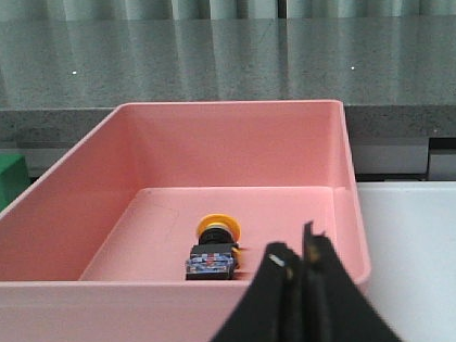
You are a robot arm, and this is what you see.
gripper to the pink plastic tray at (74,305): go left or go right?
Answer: left
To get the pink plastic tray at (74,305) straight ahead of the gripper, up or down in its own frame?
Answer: down
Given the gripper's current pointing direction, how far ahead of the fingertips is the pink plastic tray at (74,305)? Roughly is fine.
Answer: 14 centimetres
